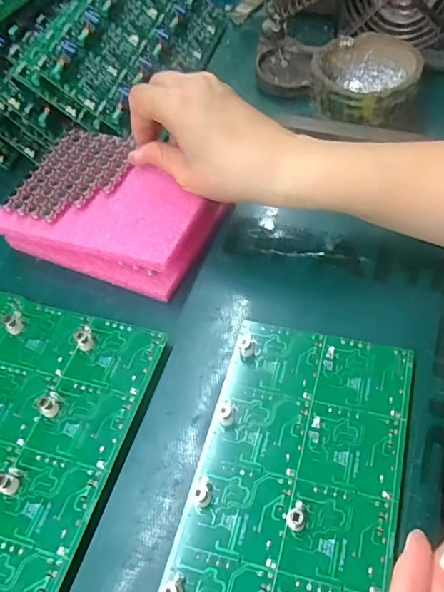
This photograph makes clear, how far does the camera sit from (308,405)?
0.900 feet

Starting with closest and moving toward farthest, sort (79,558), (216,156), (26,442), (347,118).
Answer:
(79,558)
(26,442)
(216,156)
(347,118)

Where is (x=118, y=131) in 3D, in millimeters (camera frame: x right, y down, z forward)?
(-83, -133, 414)

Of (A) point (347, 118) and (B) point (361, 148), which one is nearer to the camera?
(B) point (361, 148)

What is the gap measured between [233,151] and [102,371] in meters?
0.160

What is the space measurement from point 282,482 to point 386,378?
0.088 m

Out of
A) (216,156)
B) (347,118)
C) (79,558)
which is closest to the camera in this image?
(79,558)

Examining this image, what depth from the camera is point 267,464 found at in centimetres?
25.7

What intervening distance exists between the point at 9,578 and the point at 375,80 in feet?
1.557

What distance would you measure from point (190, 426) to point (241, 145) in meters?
0.177

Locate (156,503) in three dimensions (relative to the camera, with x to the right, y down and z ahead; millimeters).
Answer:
(-36, 115, 262)

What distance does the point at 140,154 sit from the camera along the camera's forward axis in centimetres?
36.6

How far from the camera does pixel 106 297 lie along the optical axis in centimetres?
34.7

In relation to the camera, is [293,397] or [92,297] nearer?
[293,397]

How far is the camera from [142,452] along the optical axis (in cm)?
28.1

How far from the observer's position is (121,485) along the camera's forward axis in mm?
271

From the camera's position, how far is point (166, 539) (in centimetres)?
25.0

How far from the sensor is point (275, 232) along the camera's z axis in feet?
1.207

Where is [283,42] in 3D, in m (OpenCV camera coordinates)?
(0.062, -0.249, 0.489)

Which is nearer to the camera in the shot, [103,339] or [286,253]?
[103,339]

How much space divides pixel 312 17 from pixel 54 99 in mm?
291

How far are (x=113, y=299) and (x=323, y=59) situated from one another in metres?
0.284

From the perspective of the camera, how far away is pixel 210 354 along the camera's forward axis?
31.5 cm
